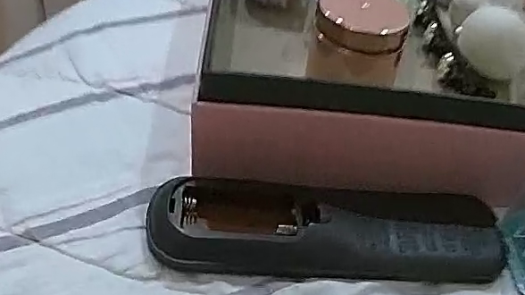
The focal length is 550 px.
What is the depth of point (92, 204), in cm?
22.6
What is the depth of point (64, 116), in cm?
26.0
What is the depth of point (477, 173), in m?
0.230
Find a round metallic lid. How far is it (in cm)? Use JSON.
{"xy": [361, 18], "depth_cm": 24.2}
